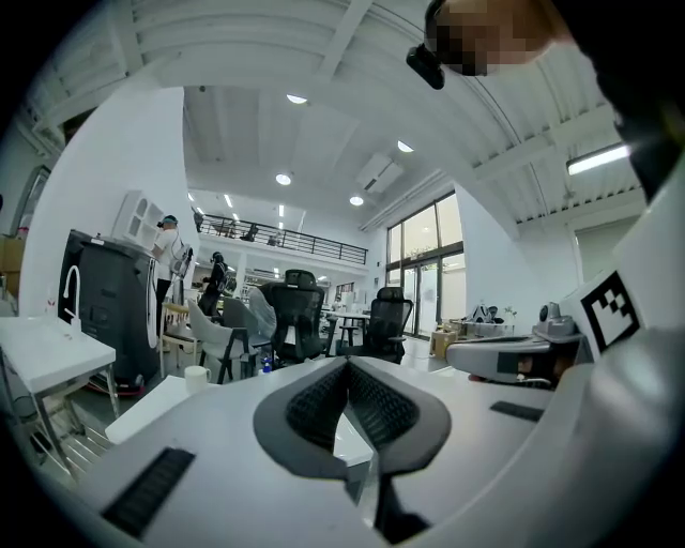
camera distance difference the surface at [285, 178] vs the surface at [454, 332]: 2.01 metres
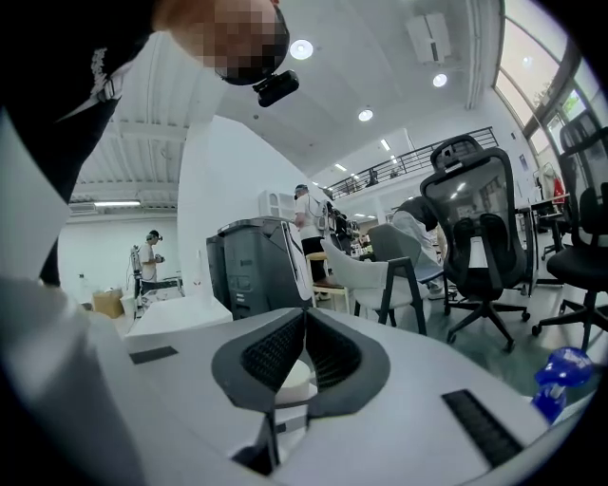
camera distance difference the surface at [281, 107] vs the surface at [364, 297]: 3.35 metres
